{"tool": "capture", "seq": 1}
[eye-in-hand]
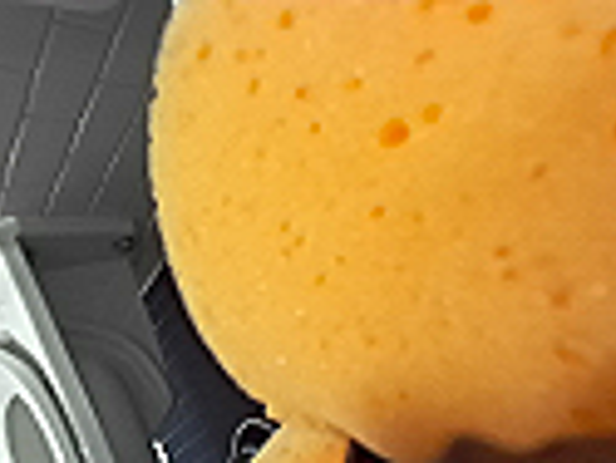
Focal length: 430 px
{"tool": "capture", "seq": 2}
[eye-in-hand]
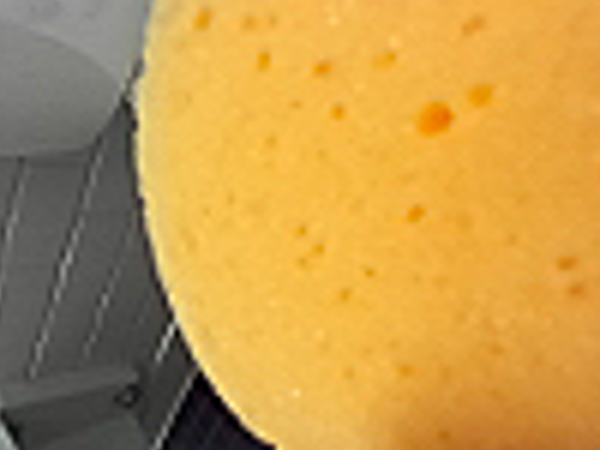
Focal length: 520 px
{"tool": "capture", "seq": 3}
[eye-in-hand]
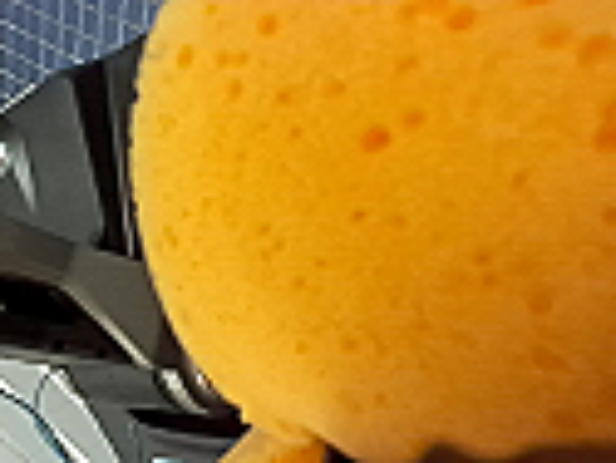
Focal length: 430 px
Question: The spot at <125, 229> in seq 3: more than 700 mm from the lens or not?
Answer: No.

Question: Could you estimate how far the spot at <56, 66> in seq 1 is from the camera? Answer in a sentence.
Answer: In camera coordinates, the spot at <56, 66> in seq 1 has a depth of 601 mm.

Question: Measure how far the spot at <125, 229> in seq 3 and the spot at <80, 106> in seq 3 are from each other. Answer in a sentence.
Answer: The direct distance between the spot at <125, 229> in seq 3 and the spot at <80, 106> in seq 3 works out to 144 mm.

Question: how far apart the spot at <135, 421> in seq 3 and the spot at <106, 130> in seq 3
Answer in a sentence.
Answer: A string stretched from the spot at <135, 421> in seq 3 to the spot at <106, 130> in seq 3 would measure 342 mm.

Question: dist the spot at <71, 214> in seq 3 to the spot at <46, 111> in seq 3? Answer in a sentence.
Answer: Measured point to point, the spot at <71, 214> in seq 3 and the spot at <46, 111> in seq 3 are 120 mm apart.

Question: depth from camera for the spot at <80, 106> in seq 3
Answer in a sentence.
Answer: The camera depth at the spot at <80, 106> in seq 3 is 474 mm.

